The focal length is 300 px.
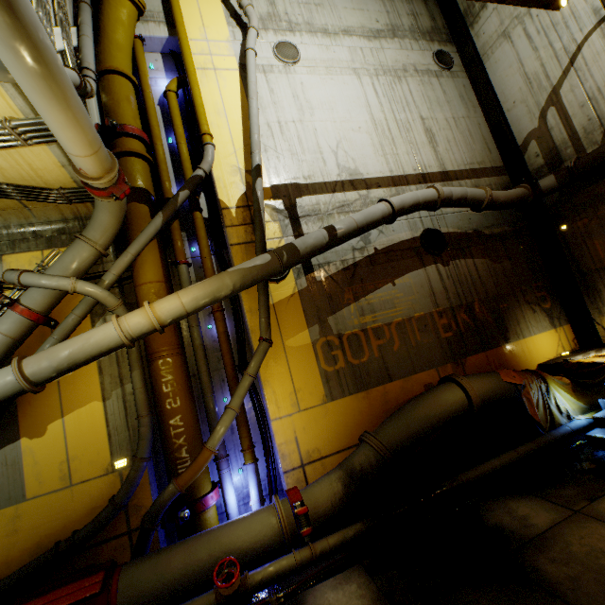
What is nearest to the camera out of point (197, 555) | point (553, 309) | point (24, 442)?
point (197, 555)

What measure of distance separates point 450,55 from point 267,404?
12965 millimetres

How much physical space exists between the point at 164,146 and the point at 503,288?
1011 cm

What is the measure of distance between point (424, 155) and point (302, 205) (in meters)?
4.52

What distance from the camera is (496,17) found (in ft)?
31.4

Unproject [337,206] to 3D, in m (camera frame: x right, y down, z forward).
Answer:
(0.92, -2.55, 8.05)

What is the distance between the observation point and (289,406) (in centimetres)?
658

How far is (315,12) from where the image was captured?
9.49 metres

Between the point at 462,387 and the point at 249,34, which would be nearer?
the point at 462,387

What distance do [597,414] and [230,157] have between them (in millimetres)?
9851

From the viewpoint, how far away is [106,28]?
279 inches

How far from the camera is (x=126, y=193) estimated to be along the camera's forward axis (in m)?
5.12

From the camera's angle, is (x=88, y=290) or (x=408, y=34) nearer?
(x=88, y=290)

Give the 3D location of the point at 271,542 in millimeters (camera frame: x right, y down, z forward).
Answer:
(-486, 3791, 4785)

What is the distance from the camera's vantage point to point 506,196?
8.00 m

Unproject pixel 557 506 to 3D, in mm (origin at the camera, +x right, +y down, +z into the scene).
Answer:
(3819, 3054, 4535)

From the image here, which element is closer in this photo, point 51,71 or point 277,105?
point 51,71

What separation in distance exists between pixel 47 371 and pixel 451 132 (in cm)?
1206

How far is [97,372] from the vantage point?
5.83 metres

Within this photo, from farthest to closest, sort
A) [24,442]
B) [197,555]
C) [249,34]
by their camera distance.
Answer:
[249,34]
[24,442]
[197,555]

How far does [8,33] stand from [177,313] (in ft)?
12.2

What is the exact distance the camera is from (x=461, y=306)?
328 inches

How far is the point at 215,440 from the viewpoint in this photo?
5.50m
